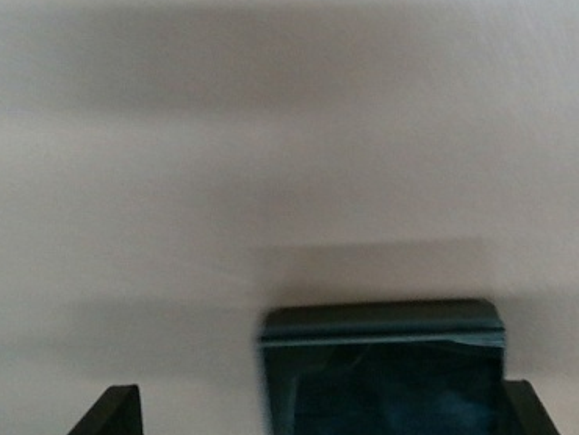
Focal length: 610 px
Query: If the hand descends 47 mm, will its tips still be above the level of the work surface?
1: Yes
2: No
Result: 2: No
